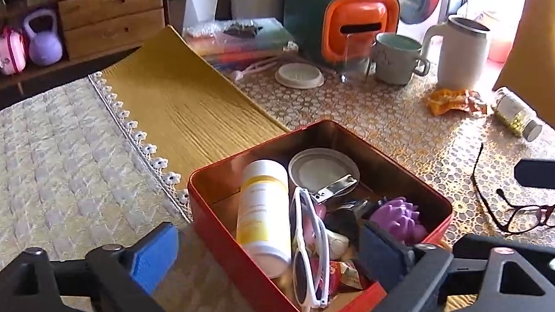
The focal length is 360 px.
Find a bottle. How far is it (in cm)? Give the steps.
Location: (263, 232)
Endpoints: (237, 220), (289, 218)
Size in pixels = √((289 - 237)² + (220 - 218)²) = 52 px
Physical size ≈ 4.2 cm
Distance from the camera = focal length · physical size / size in pixels = 360 · 4.2 / 52 = 29.1 cm
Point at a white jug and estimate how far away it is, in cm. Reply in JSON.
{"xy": [464, 36], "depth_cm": 51.9}
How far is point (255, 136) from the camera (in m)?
0.469
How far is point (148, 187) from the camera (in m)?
0.385
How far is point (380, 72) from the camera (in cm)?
61.0
